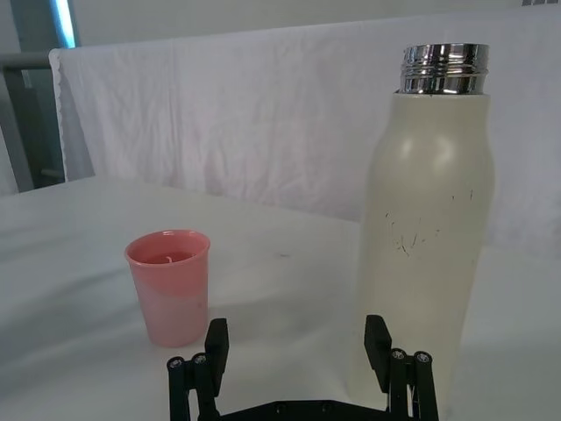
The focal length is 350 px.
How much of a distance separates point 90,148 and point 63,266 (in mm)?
626

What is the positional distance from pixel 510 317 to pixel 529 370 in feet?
0.239

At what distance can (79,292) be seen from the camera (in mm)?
373

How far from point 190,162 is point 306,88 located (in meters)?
0.327

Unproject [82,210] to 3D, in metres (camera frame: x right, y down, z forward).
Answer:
(-0.371, -0.009, 0.634)

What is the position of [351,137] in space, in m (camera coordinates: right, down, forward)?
(0.116, -0.133, 0.585)

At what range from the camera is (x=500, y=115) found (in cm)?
47.4

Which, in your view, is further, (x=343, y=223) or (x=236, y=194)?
(x=236, y=194)

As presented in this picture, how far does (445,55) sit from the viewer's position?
156 mm

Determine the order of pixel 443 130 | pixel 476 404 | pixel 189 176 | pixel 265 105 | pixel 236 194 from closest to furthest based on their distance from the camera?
pixel 443 130 → pixel 476 404 → pixel 265 105 → pixel 236 194 → pixel 189 176

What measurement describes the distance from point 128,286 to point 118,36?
1.043 metres

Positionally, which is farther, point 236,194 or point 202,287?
point 236,194

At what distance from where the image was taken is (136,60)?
30.42 inches

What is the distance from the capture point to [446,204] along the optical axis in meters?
0.166

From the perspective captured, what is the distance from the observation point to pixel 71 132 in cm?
96.3

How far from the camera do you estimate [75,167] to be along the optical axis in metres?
1.004

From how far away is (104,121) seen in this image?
0.884 m

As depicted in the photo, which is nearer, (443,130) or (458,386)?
(443,130)

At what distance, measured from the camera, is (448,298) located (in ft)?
0.609

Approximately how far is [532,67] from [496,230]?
22.8 centimetres

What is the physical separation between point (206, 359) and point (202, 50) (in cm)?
67.5

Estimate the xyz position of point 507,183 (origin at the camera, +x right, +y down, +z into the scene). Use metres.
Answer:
(0.325, -0.047, 0.495)

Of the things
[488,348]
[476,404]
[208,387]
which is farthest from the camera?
[488,348]
